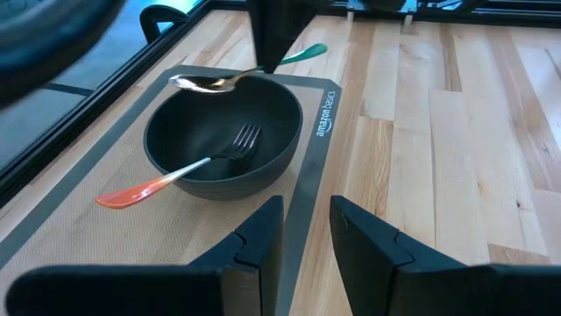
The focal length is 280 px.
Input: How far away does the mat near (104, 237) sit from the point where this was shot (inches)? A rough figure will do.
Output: 11 inches or so.
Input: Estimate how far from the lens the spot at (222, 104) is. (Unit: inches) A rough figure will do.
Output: I'd say 13 inches.
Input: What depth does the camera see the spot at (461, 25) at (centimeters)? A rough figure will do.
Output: That's 51 centimeters.
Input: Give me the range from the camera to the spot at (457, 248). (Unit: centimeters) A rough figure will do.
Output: It's 25 centimeters away.
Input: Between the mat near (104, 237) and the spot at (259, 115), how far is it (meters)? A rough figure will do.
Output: About 0.20 meters.
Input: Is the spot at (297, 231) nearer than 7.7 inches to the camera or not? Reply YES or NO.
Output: NO.
